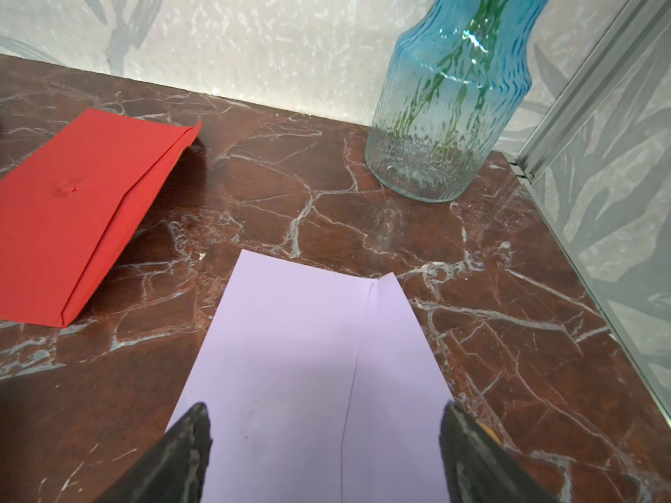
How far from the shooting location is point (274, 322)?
19.2cm

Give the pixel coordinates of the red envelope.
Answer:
(39, 218)

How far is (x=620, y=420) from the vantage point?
0.203 meters

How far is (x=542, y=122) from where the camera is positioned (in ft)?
1.385

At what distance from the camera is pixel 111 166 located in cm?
24.6

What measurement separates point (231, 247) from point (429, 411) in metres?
0.176

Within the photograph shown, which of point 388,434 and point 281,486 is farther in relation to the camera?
point 388,434

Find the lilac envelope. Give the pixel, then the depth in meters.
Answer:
[300,348], 0.185 meters

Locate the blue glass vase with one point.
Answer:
(448, 108)

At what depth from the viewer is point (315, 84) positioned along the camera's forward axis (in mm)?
392

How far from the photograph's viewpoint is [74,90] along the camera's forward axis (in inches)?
12.15

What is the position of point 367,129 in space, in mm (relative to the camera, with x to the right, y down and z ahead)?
(42, -153, 383)

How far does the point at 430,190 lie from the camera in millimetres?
300

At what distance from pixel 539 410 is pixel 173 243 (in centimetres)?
28.3

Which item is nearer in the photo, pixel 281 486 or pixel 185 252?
pixel 281 486

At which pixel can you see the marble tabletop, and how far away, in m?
(518,370), 0.210 m

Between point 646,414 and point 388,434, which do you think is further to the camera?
point 646,414

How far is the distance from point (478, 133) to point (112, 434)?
0.324m

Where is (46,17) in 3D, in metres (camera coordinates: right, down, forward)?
(-0.357, -0.269, 0.334)

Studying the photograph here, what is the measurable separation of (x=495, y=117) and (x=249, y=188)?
8.80 inches

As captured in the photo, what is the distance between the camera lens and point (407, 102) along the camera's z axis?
266 millimetres
